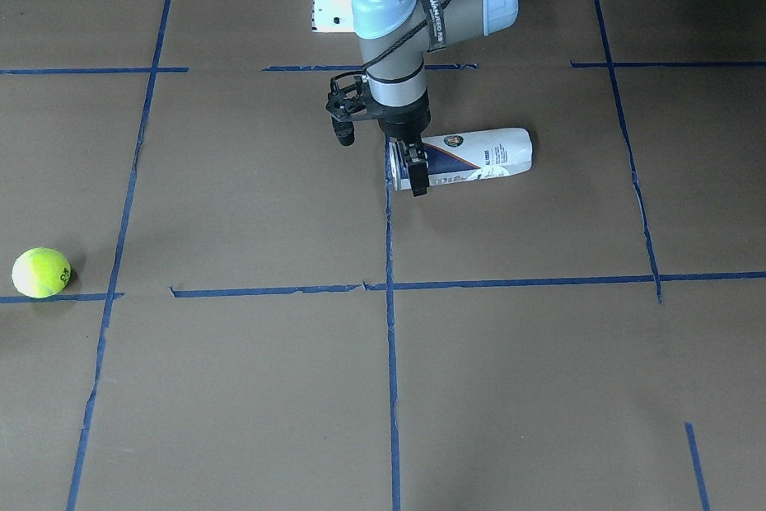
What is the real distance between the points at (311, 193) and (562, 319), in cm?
42.4
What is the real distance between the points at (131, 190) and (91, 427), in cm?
34.4
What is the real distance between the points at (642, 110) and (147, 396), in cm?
88.5
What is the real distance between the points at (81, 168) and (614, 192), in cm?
84.3
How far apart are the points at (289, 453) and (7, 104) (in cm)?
73.1
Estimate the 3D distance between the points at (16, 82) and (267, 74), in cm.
41.3
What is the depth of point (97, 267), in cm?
82.5
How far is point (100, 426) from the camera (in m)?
0.74
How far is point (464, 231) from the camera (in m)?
0.88
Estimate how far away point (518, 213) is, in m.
0.89
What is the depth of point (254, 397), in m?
0.76
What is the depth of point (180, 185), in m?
0.88
